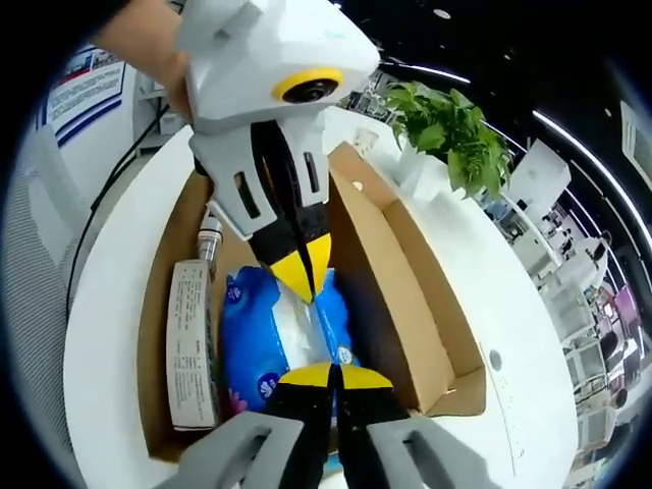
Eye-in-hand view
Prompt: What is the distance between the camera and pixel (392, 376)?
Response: 12.4cm

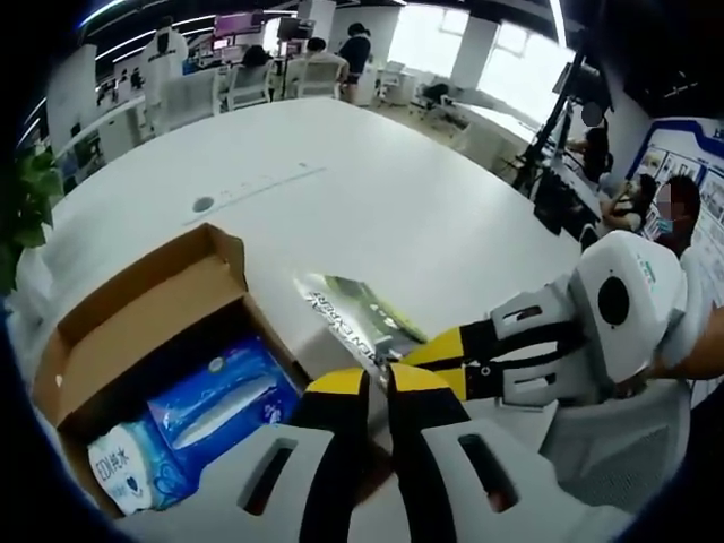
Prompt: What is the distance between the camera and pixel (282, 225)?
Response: 32.3cm

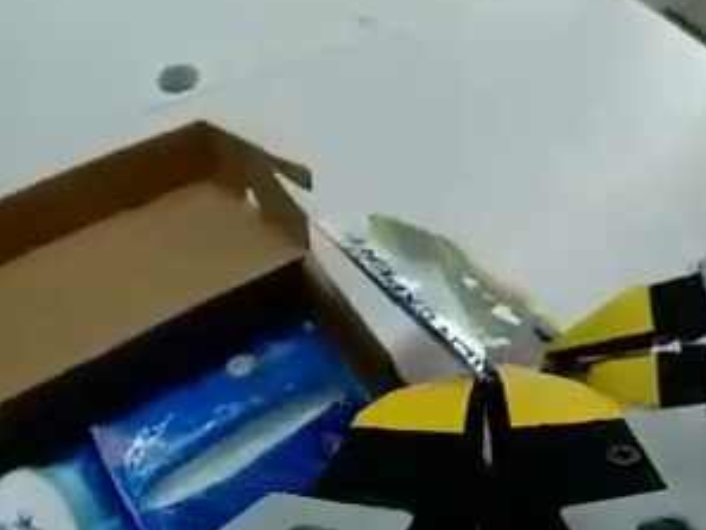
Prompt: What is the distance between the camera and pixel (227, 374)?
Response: 22.8cm

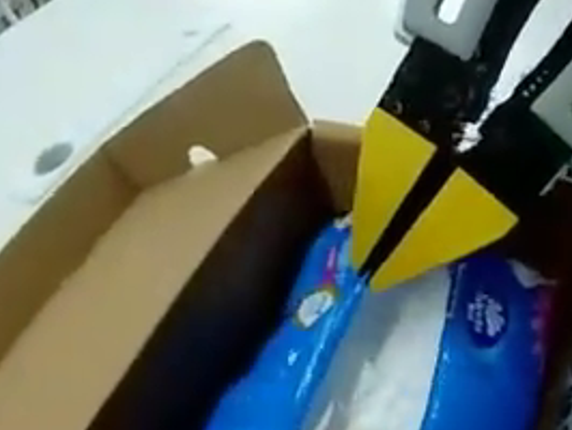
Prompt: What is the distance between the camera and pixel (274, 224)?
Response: 15.6cm

